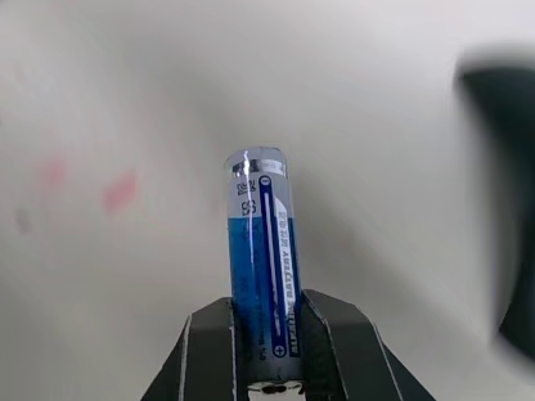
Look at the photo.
Operator: Estimate how far from the lens the battery is.
Robot: 0.095 metres
Operator: Measure the width of the battery from the image.
Robot: 0.013 metres
